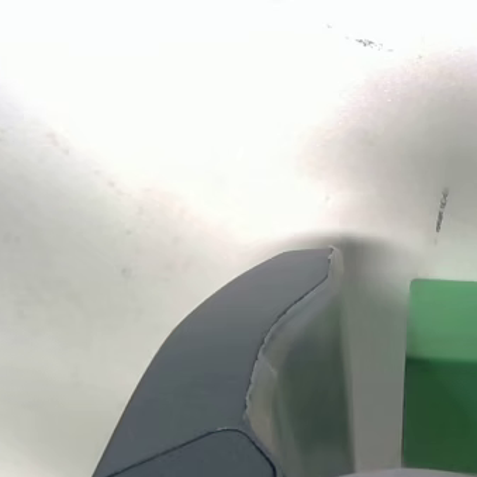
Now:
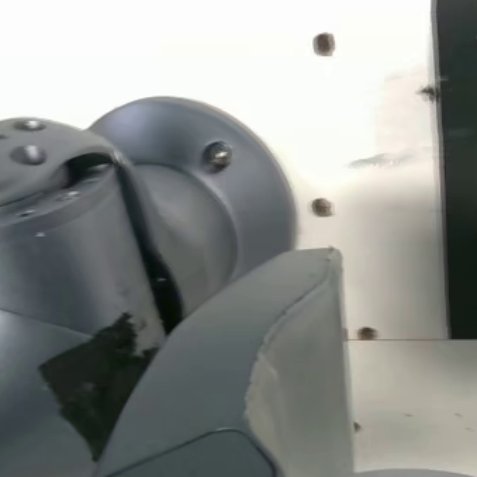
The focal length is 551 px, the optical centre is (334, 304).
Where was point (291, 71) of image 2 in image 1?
out of view
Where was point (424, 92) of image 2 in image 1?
out of view
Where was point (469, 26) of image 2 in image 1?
out of view
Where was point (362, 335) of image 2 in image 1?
out of view
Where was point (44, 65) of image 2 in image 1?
out of view
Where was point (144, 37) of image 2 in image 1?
out of view
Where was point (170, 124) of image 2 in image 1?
out of view
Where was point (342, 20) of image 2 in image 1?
out of view
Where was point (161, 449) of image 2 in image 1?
on the gripper
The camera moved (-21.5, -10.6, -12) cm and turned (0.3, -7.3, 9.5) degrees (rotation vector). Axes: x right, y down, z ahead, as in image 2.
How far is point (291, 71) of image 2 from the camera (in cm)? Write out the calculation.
Match in image 1: out of view, so can't triangulate
Estimated depth ≈ 21.5 cm
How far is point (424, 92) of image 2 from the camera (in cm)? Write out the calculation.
Match in image 1: out of view, so can't triangulate
Estimated depth ≈ 21.2 cm
